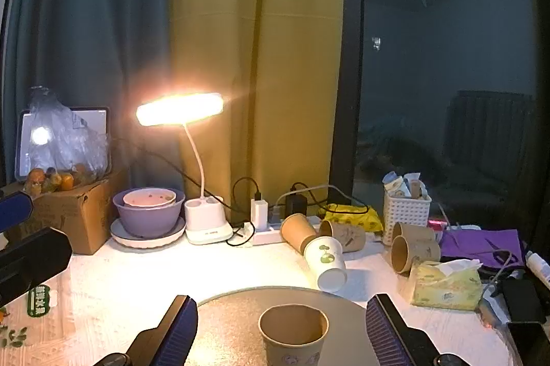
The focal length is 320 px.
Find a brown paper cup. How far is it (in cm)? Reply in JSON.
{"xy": [350, 234], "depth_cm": 64.0}
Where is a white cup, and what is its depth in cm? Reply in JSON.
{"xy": [324, 253], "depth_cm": 53.7}
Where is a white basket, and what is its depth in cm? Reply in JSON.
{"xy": [398, 209], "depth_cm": 66.5}
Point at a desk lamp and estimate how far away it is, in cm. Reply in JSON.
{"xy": [207, 225], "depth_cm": 71.1}
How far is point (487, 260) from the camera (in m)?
0.55
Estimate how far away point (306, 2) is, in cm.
54.5
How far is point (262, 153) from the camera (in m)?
0.70
